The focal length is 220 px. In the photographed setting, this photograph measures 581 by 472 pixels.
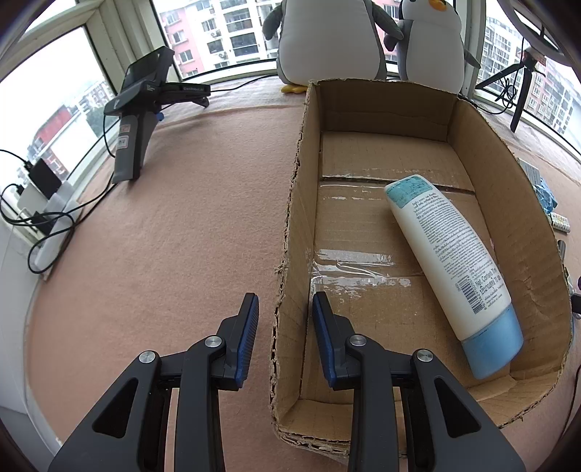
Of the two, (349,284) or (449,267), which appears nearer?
(449,267)

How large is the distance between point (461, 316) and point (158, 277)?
0.695ft

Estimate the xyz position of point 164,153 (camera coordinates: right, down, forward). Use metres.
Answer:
(-0.166, -0.118, 0.260)

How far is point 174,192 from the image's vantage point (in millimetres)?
209

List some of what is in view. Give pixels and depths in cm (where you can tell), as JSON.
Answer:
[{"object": "cardboard box", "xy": [508, 218]}, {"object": "white lotion tube", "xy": [446, 254], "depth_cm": 10.1}]

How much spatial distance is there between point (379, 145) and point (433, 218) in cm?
11.6

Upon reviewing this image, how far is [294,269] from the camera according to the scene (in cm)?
9.6

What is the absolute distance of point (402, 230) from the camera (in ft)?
0.44

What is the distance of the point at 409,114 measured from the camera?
17.8cm

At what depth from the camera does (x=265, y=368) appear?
4.57 inches

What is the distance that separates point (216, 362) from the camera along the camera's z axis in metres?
0.07

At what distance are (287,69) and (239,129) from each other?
0.14m

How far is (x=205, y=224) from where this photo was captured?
179 millimetres

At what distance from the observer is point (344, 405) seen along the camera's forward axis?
9.5 cm

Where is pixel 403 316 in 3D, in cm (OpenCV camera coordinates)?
(7.2, 4.7, 11.4)

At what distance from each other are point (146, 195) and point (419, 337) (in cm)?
28.5

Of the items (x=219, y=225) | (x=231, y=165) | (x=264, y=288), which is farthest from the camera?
(x=231, y=165)

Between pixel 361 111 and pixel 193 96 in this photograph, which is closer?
pixel 361 111
